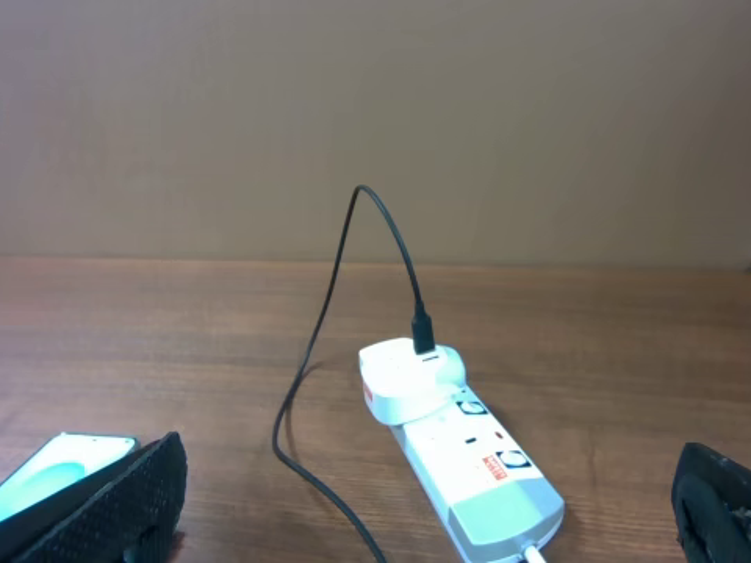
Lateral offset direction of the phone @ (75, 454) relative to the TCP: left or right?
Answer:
left
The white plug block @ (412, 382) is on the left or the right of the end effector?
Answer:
left
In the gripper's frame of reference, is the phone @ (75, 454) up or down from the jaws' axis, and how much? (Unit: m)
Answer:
down by 0.182m
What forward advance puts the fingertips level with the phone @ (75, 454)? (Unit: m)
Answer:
0.192m
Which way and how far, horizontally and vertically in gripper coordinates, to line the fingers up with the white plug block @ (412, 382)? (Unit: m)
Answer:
left by 0.013m and down by 0.130m
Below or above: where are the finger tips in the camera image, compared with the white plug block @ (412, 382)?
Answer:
below
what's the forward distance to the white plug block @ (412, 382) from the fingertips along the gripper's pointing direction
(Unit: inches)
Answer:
8.1in
